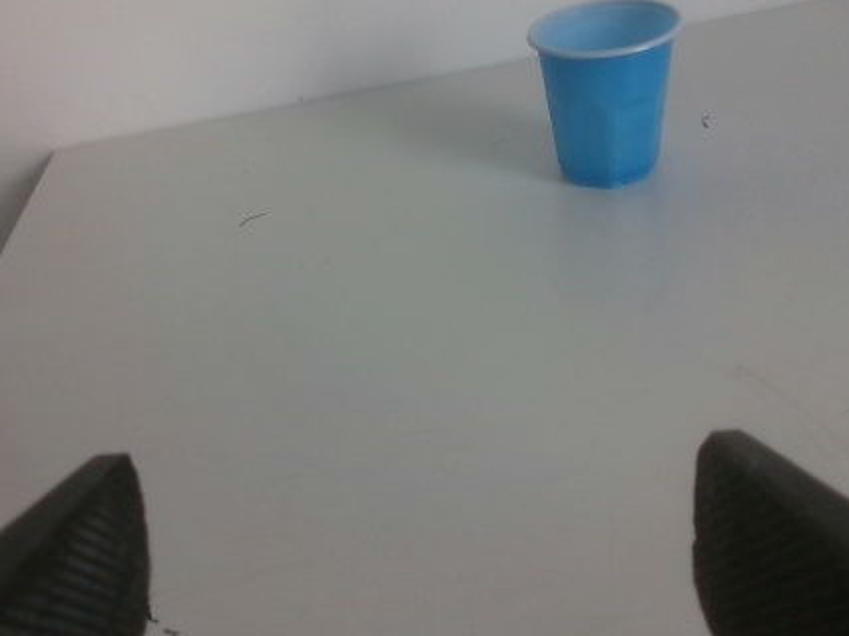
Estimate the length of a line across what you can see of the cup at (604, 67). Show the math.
Physical size ≈ 9.4 cm
Opposite edges: (604, 0), (604, 186)
Size in the image = 186 − 0 = 186 px
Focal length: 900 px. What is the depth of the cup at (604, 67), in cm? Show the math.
Distance = focal length × physical size ÷ size in the image = 900 × 9.4 ÷ 186 = 45.5 cm
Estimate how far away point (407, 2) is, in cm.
60.0
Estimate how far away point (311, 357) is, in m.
0.386
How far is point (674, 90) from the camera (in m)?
0.549
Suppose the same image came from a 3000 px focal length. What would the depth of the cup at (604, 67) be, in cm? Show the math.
Distance = focal length × physical size ÷ size in the image = 3000 × 9.4 ÷ 186 = 151.6 cm
